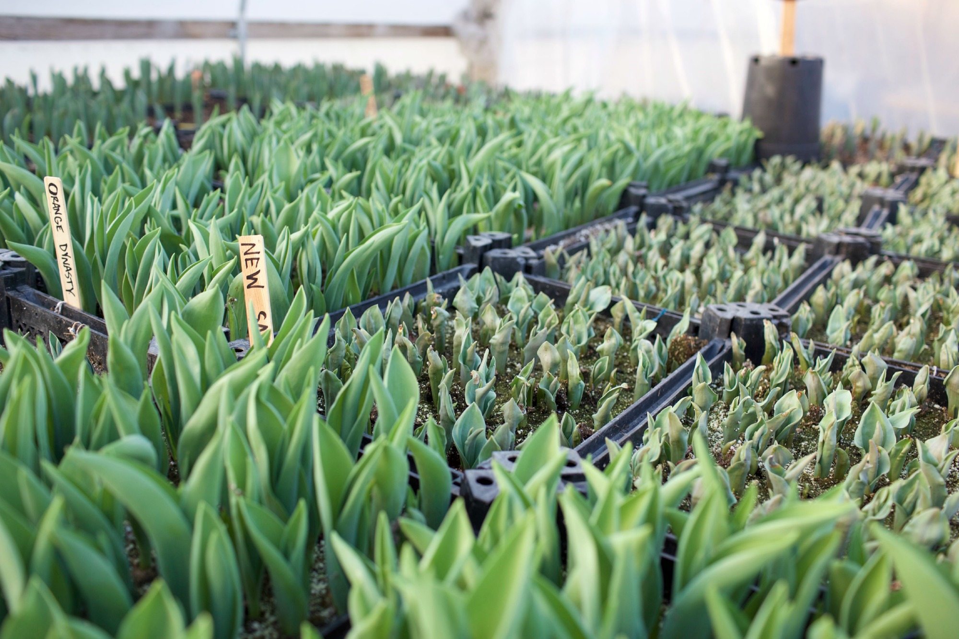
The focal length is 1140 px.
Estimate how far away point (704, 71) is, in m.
3.51
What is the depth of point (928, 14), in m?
2.93
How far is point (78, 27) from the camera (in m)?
3.21
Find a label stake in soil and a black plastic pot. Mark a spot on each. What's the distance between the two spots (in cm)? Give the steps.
Label stake in soil: pixel (62, 240), depth ≈ 137.1 cm
Black plastic pot: pixel (784, 105), depth ≈ 259.6 cm
Difference in the image plane ≈ 125.8 cm
Depth difference = 259.6 − 137.1 = 122.5 cm
Total distance = √(difference in the image plane² + depth difference²) = √(125.8² + 122.5²) = 175.6 cm
